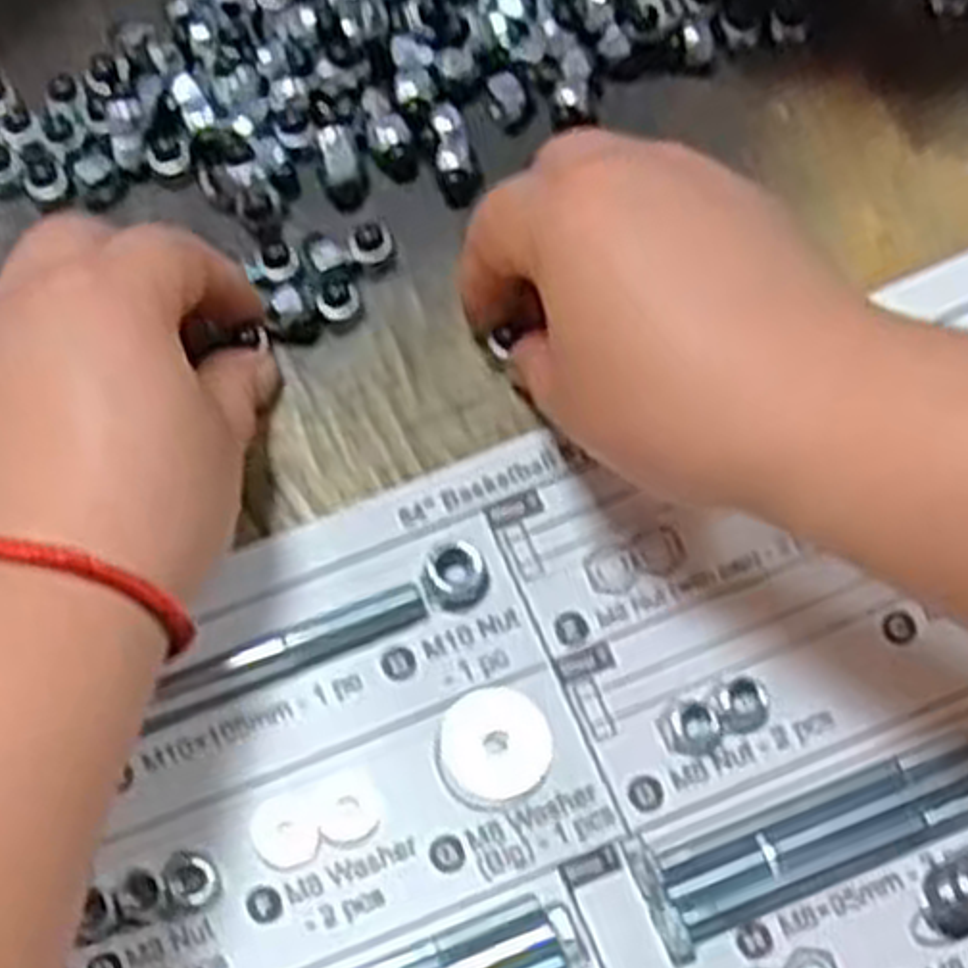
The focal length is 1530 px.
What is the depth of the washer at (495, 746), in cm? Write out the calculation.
Edge pixels: (497, 686), (497, 807)
Actual span: about 3.2 cm
Span in pixels = 807 - 686 = 121 px
Depth = focal length * actual span / span in pixels = 1530 * 3.2 / 121 = 40.5 cm
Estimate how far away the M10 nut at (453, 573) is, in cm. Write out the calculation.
Edge pixels: (457, 542), (457, 612)
Actual span: about 1.9 cm
Span in pixels = 612 - 542 = 70 px
Depth = focal length * actual span / span in pixels = 1530 * 1.9 / 70 = 41.5 cm
